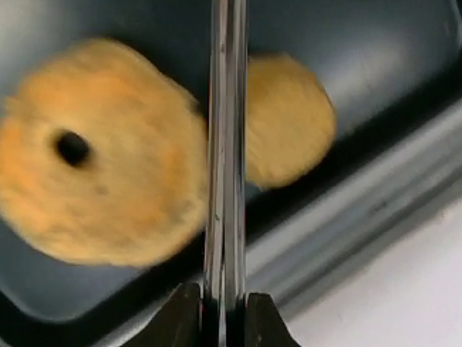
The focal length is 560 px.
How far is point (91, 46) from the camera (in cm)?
26.2
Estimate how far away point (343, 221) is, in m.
0.367
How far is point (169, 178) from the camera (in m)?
0.264
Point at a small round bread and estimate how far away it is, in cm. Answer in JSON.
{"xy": [97, 154], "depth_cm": 26.6}
